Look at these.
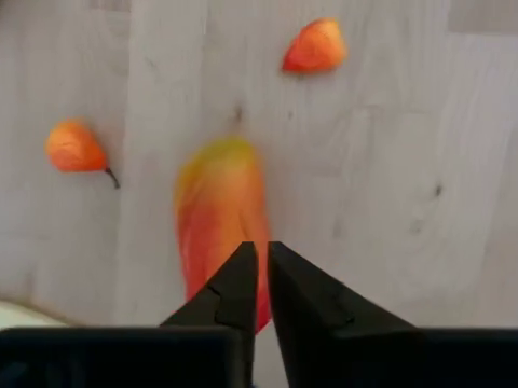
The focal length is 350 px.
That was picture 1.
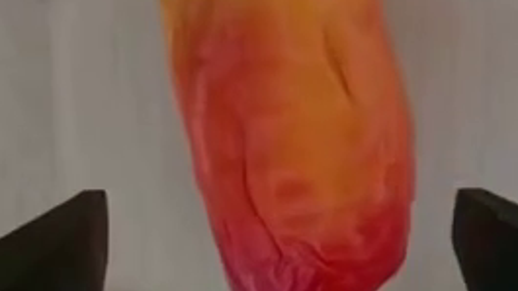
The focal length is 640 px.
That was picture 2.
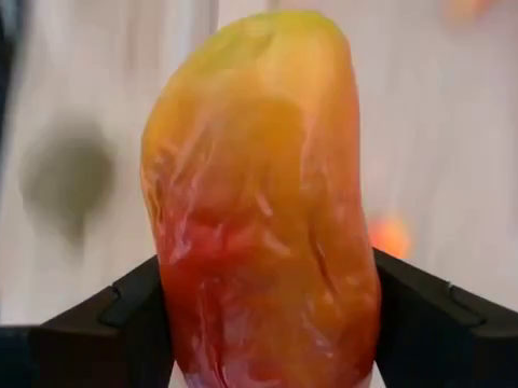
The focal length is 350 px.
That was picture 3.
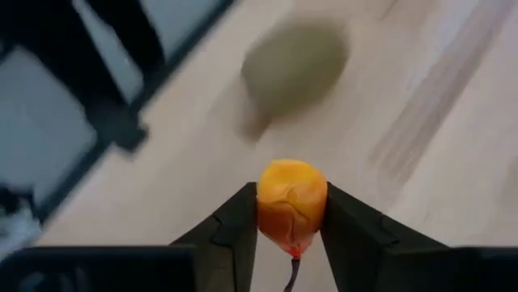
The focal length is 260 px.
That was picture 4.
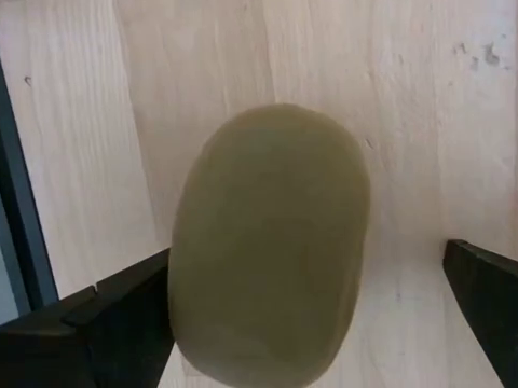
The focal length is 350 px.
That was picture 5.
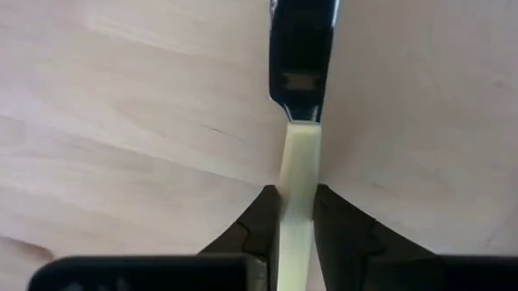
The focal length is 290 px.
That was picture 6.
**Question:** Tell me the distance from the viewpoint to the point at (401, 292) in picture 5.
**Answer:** 10.8 cm from the camera.

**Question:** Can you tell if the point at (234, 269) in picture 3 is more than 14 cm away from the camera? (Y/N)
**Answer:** N

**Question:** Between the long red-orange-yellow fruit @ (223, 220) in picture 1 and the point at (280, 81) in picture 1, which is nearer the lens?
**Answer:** the long red-orange-yellow fruit @ (223, 220) in picture 1

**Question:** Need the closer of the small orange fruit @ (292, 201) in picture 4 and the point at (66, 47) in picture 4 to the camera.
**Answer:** That's the small orange fruit @ (292, 201) in picture 4.

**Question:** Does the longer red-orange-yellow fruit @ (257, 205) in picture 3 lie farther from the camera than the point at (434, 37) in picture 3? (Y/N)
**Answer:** N

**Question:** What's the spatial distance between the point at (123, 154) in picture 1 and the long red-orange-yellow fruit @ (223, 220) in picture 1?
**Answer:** Approximately 9.3 cm.

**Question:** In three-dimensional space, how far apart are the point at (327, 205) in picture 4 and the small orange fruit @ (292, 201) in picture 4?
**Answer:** ~1.3 cm

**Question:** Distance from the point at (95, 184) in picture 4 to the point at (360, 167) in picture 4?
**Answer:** That's roughly 19.6 cm.

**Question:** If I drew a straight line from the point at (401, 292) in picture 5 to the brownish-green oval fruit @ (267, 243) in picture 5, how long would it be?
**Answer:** About 5.7 cm, straight-line.

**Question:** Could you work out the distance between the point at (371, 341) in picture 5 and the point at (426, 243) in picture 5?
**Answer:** About 3.8 cm apart.

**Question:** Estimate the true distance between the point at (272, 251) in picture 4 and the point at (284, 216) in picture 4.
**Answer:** It comes to 9.0 cm.

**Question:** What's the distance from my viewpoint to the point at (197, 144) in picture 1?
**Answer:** Roughly 22.1 cm.

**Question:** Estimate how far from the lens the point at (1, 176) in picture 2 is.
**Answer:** 21.0 cm.

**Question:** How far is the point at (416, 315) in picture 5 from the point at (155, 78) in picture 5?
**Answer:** The distance is about 11.0 cm.

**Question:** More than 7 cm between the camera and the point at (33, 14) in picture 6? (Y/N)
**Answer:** Y

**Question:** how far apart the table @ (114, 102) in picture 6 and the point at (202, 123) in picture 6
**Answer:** Roughly 3.6 cm.

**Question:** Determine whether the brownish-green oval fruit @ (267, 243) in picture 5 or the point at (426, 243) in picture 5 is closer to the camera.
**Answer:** Going with the brownish-green oval fruit @ (267, 243) in picture 5.

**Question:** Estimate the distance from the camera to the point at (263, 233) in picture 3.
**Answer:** It's roughly 6.7 cm from the lens.

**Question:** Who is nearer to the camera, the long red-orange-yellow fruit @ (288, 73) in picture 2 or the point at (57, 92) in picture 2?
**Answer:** The long red-orange-yellow fruit @ (288, 73) in picture 2 is in front.

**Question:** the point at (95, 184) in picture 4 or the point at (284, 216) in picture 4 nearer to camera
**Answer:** Pretty sure it's the point at (284, 216) in picture 4.

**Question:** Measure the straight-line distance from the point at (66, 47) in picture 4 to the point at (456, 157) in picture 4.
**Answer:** The distance is about 30.9 cm.

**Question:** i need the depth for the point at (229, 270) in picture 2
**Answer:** Roughly 15.8 cm.

